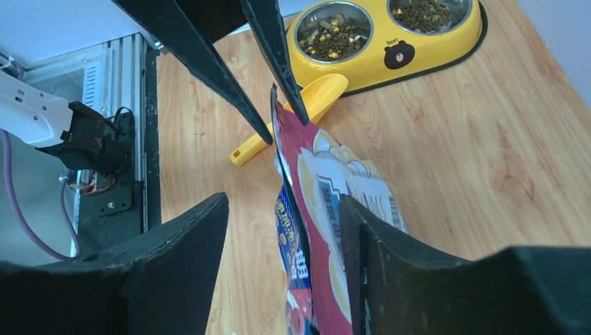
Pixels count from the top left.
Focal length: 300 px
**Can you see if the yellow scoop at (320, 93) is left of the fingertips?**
no

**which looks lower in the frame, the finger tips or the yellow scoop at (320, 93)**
the finger tips

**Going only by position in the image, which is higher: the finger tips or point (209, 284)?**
the finger tips

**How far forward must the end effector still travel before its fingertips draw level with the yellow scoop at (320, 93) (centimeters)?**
31.4 centimeters

